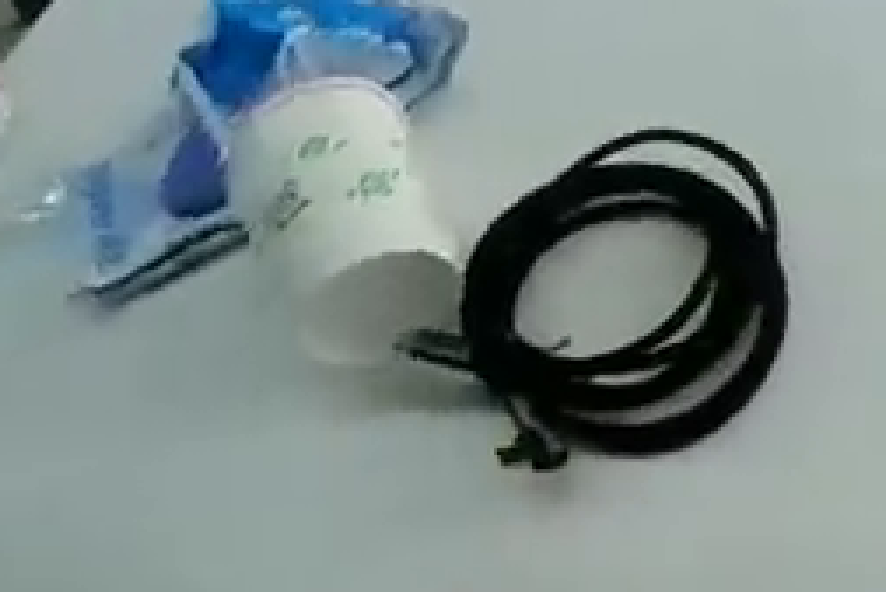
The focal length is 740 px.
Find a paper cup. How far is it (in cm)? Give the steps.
Position in the image: (327, 194)
Edges: (261, 254), (420, 190)
Size in the image = sqrt((420 - 261)^2 + (254 - 190)^2) = 171 px
Actual size ≈ 5.4 cm
Distance = focal length * actual size / size in the image = 740 * 5.4 / 171 = 23.4 cm
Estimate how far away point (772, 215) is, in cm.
21.4
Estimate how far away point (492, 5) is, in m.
0.36
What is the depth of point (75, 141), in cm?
45.2
